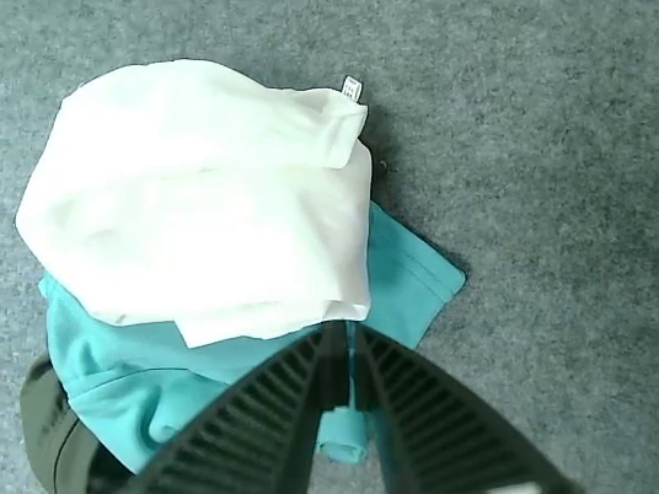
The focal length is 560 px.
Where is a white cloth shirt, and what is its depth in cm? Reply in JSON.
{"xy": [197, 198], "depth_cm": 22.7}
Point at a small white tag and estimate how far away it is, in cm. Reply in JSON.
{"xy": [352, 87], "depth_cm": 28.3}
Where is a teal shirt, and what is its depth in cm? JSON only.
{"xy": [133, 382], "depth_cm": 24.8}
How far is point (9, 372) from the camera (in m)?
0.302
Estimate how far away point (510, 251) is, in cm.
27.8
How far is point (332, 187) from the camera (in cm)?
23.0
